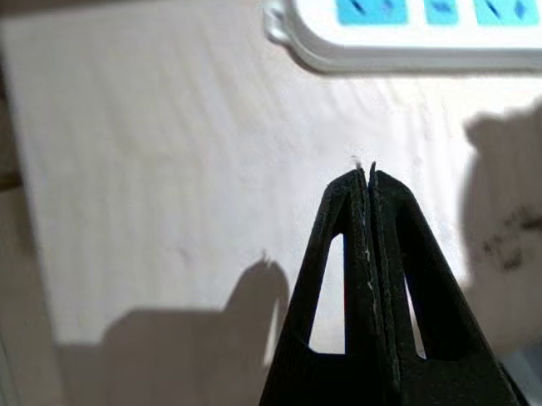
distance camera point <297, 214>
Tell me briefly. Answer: 10.3 inches from the camera.
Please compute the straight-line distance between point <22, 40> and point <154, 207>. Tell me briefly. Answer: Best guess: 4.0 inches.
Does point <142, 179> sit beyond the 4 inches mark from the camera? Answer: yes
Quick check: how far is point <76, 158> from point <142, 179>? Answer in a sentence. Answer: I get 1.2 inches.
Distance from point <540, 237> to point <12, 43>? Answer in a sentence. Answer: They're about 11.1 inches apart.
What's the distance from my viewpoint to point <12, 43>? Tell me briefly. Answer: Around 10.3 inches.
